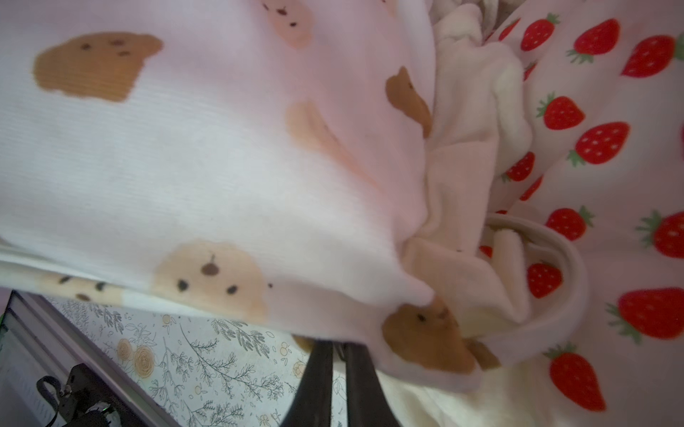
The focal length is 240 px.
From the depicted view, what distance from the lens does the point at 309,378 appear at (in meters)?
0.068

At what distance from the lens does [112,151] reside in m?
0.064

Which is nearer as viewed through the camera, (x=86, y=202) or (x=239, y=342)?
(x=86, y=202)

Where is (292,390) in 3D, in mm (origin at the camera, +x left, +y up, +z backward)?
(49, -182, -258)

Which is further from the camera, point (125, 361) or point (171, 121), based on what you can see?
point (125, 361)

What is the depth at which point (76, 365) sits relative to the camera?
34.9cm

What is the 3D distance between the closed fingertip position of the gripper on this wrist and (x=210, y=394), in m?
0.292

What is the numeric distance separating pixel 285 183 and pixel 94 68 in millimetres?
59

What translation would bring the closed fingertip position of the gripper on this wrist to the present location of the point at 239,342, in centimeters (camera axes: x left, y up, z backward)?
(11.7, -9.5, -18.9)

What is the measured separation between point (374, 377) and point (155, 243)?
7.2cm

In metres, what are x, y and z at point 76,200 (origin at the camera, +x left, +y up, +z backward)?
(0.070, 0.003, -0.064)

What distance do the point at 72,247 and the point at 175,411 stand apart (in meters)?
0.351

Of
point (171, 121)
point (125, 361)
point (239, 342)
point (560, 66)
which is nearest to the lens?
point (171, 121)

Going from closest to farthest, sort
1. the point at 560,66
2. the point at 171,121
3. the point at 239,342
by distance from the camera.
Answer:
the point at 171,121
the point at 560,66
the point at 239,342

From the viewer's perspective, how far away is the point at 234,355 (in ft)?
0.931

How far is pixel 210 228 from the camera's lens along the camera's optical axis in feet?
0.226

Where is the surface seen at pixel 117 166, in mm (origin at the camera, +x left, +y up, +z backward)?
(59, 11, -64)

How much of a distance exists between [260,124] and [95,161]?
0.147ft

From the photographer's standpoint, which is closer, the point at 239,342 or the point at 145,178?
the point at 145,178

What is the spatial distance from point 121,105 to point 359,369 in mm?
95

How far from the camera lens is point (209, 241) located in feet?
0.228

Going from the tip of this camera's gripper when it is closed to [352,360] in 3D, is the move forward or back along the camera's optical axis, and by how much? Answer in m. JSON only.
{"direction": "back", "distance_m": 0.019}

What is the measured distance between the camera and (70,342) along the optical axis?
36.5cm

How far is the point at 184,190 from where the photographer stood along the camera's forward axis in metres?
0.066

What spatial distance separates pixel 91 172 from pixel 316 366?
0.265 ft

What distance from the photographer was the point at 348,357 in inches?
3.08

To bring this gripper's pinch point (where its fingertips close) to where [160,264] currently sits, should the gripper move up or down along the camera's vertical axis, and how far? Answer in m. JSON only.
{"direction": "up", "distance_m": 0.036}
